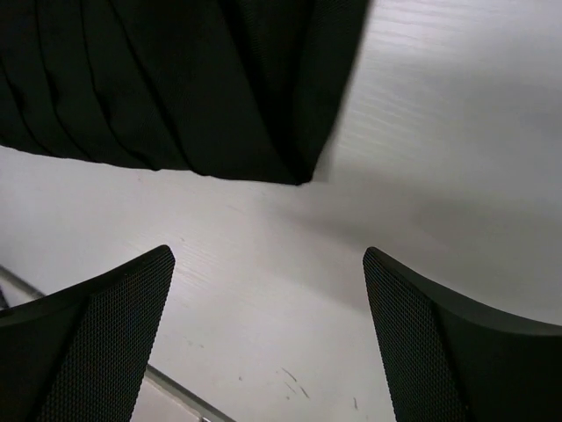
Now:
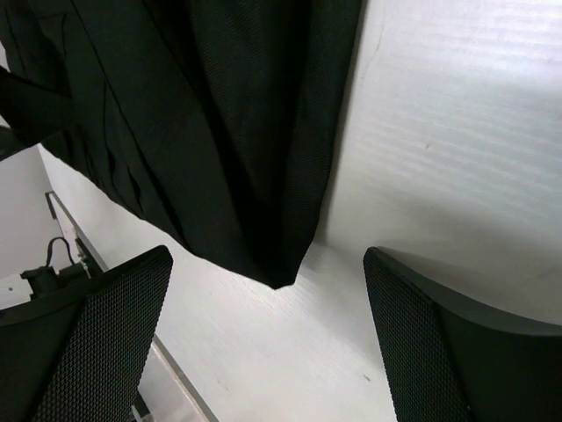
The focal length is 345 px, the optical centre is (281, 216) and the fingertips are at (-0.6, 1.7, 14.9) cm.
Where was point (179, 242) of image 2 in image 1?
[177, 160]
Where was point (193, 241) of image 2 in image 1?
[194, 154]
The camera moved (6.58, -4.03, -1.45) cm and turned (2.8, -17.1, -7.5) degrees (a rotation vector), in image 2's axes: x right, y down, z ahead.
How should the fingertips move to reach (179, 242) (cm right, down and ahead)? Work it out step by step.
Same point in image 1: (177, 160)
Lens distortion: small
With the camera's turn undone = (177, 160) rotated by (-2.8, 17.1, 7.5) degrees = (290, 173)
Parallax in x = 290 - 179 = 111 px
Pixels from centre = 290 - 281 = 9 px
Depth = (focal length · move right - pixels from centre · move ahead) / parallax = (345 · 6.58 - 9 · (-1.45)) / 111 = (2270.1 - (-13.05)) / 111 = 2283.15 / 111 = 20.6 cm
Right of the camera = (x - centre x) · depth / focal length = (179 - 281) · 20.6 / 345 = -6.1 cm
Down from the camera = (y - centre y) · depth / focal length = (242 - 216) · 20.6 / 345 = 1.6 cm
From the fingertips = (right, down, depth) - fingertips = (-6.1, 1.6, 20.6) - (-0.6, 1.7, 14.9) = (-5.5, -0.1, 5.7) cm
Would closing now pinch that exact spot? no
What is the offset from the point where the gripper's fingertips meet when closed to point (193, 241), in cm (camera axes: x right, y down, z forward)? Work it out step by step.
Same point in image 1: (194, 154)
Lens distortion: small
With the camera's turn undone = (194, 154) rotated by (-2.8, 17.1, 7.5) degrees = (306, 169)
Parallax in x = 306 - 193 = 113 px
Pixels from centre = 306 - 281 = 25 px
Depth = (focal length · move right - pixels from centre · move ahead) / parallax = (345 · 6.58 - 25 · (-1.45)) / 113 = (2270.1 - (-36.25)) / 113 = 2306.35 / 113 = 20.4 cm
Right of the camera = (x - centre x) · depth / focal length = (193 - 281) · 20.4 / 345 = -5.2 cm
Down from the camera = (y - centre y) · depth / focal length = (241 - 216) · 20.4 / 345 = 1.5 cm
From the fingertips = (right, down, depth) - fingertips = (-5.2, 1.5, 20.4) - (-0.6, 1.7, 14.9) = (-4.6, -0.2, 5.5) cm
Would closing now pinch that exact spot? no
